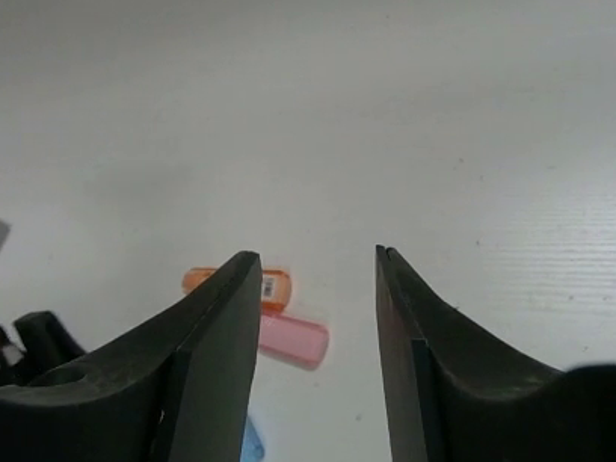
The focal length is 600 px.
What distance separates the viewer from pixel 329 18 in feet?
1.556

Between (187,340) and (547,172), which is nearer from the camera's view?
(187,340)

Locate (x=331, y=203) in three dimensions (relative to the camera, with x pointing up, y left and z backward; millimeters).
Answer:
(20, -17, -423)

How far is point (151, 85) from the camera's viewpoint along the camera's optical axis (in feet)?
1.753

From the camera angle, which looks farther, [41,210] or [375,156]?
[41,210]

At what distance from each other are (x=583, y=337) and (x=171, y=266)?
0.292 meters

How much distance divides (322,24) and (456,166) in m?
0.174

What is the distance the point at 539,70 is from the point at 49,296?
419mm

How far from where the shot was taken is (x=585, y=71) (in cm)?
37.5

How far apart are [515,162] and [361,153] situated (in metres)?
0.108

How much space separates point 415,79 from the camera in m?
0.425

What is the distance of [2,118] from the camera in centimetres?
60.6

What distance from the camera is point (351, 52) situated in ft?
1.495

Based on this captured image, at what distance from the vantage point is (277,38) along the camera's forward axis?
0.491 m

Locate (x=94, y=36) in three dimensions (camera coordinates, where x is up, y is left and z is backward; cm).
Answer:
(19.3, 21.2, -58.9)

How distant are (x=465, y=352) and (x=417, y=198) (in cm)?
32.1

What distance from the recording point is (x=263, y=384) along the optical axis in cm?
40.4

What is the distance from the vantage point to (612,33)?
374 mm

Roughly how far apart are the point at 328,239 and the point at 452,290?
0.094 m

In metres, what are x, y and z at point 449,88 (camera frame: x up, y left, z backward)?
(0.101, -0.100, -0.412)

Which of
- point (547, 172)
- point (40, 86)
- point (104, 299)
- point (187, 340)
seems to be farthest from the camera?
point (40, 86)

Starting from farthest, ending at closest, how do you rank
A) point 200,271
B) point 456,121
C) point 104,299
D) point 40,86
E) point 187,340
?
point 40,86, point 104,299, point 200,271, point 456,121, point 187,340

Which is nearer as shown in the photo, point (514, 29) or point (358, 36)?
point (514, 29)
